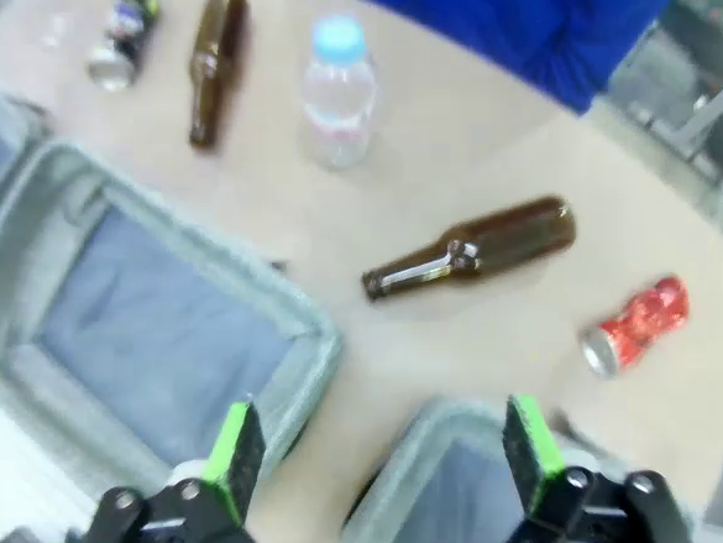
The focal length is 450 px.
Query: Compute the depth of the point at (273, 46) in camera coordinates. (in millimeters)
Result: About 456 millimeters
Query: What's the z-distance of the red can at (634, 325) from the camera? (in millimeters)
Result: About 356 millimeters
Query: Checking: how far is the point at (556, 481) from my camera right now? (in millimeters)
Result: About 91 millimeters
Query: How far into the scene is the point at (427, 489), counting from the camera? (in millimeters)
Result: About 347 millimeters
